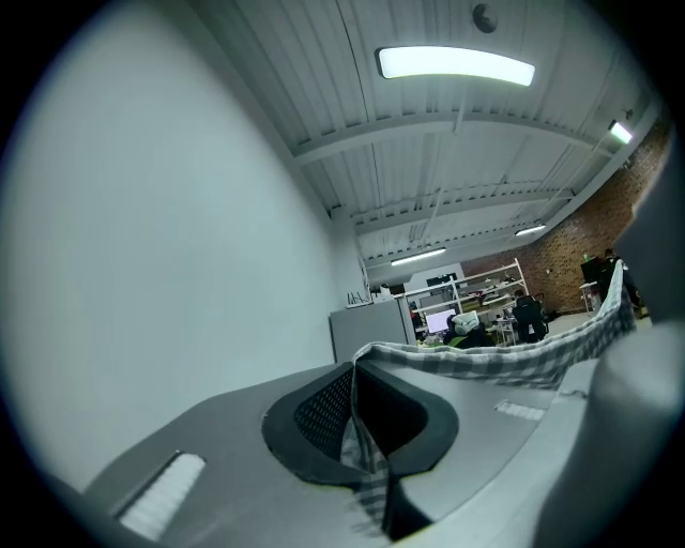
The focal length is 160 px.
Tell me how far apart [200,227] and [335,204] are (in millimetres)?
1893

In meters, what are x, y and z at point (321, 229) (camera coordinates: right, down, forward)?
(-0.241, -0.461, 1.506)

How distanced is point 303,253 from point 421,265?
3.56 metres

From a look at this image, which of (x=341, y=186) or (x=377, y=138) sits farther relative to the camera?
(x=341, y=186)

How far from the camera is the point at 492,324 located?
2.88 m

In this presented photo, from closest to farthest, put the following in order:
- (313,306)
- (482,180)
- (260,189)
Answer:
(260,189), (313,306), (482,180)

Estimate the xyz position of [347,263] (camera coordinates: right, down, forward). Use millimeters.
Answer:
(7, -150, 1783)

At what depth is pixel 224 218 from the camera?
0.44 m

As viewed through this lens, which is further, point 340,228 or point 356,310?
point 340,228

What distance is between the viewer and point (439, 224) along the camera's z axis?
281.1cm

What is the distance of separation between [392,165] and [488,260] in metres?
4.03

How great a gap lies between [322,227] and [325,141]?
776 mm

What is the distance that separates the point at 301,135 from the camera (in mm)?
1094

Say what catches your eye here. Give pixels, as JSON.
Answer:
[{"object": "cloth", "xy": [364, 455]}]

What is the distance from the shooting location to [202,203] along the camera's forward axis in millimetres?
360

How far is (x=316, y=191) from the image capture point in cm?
175.7

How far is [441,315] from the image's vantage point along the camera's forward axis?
9.093ft

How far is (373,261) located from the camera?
396.9 centimetres
